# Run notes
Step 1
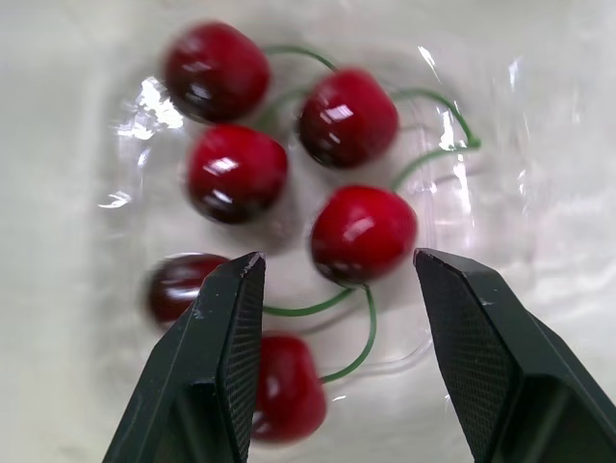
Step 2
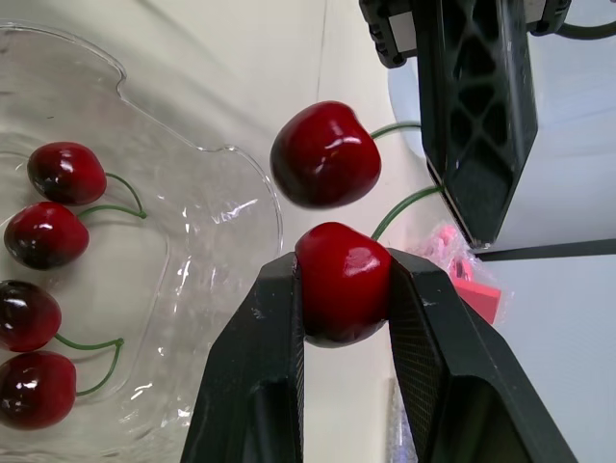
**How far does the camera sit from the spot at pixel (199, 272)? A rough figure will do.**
0.25 m

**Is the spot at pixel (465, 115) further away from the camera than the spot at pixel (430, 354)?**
yes

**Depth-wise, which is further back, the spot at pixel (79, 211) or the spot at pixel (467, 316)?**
the spot at pixel (79, 211)

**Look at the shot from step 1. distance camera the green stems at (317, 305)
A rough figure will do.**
0.13 m

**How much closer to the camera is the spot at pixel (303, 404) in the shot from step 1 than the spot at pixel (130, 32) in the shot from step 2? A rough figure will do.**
0.13 m

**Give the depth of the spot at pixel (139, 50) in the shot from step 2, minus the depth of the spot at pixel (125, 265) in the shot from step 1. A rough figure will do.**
0.11 m

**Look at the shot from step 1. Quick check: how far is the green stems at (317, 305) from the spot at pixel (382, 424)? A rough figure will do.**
0.04 m

